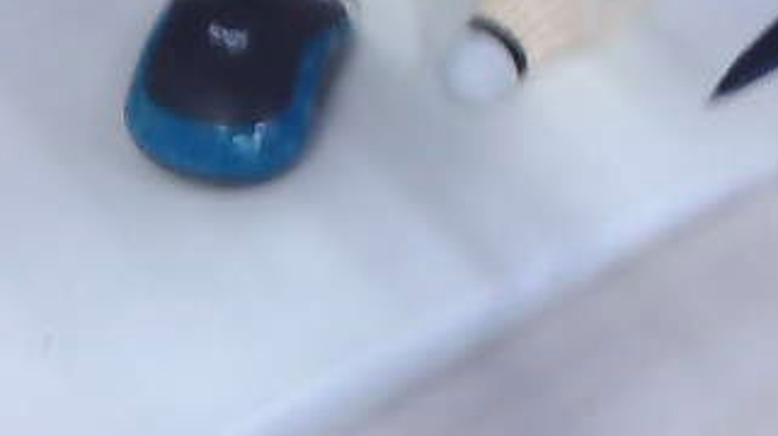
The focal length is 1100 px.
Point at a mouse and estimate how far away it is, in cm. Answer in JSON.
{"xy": [246, 54], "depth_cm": 33.0}
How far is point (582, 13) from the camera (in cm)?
42.4
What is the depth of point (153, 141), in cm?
32.7
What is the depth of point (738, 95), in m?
0.42
